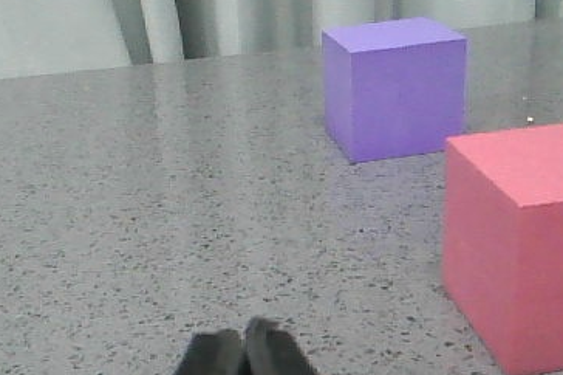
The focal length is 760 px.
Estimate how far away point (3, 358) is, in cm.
26.7
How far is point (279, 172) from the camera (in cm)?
39.8
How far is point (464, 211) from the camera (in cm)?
25.3
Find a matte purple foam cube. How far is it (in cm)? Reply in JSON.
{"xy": [395, 73], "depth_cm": 38.3}
